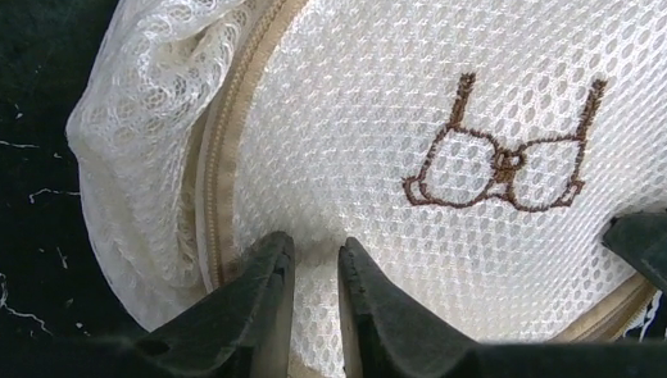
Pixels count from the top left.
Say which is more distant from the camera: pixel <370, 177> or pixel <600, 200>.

pixel <600, 200>

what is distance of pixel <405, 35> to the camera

0.119 metres

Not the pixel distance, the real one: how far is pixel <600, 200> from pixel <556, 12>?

0.066 metres

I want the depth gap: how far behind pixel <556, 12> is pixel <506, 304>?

0.048 metres

